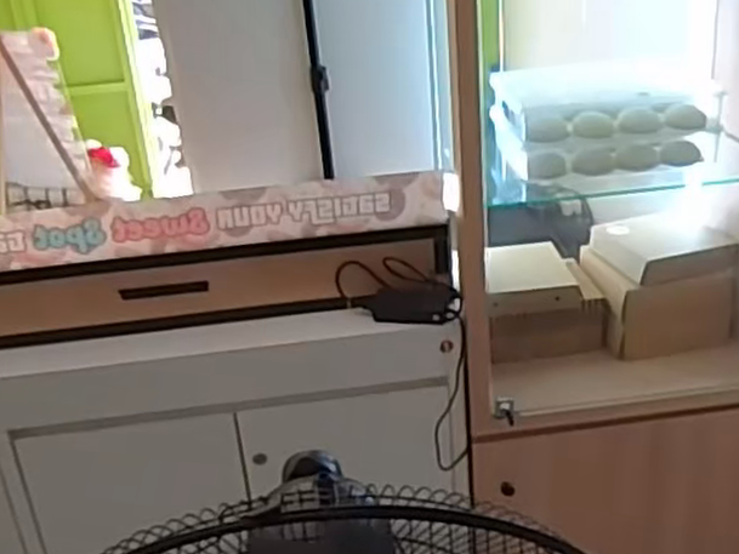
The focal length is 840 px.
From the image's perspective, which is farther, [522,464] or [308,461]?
[522,464]

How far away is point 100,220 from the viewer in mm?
1378

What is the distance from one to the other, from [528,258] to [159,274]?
67.2 cm

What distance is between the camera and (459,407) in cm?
148.4

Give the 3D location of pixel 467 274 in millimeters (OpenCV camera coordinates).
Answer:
(163, -4, 1389)

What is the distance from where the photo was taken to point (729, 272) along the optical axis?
1570 mm

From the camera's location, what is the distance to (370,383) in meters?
1.504

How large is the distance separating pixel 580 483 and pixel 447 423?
0.288m

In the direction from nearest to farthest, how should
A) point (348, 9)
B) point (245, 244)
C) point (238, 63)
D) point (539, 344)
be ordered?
point (245, 244)
point (539, 344)
point (348, 9)
point (238, 63)

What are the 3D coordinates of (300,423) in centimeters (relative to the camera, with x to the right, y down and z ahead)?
(-12.3, 26.0, 151.0)

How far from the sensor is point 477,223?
133.1 centimetres

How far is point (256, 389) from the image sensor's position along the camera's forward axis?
1478mm

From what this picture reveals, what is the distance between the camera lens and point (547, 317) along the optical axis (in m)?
1.596

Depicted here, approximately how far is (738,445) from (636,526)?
0.246 metres

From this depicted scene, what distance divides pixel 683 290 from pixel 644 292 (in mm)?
78

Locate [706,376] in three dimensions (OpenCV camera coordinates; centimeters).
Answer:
(62.6, 18.4, 155.1)

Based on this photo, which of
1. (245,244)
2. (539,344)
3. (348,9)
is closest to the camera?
(245,244)

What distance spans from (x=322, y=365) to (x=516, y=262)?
406 millimetres

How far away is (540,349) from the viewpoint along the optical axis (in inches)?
64.09

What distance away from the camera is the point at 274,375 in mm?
1482

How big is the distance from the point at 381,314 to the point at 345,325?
67 millimetres

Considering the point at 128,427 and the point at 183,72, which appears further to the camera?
the point at 183,72

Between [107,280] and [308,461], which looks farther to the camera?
[107,280]
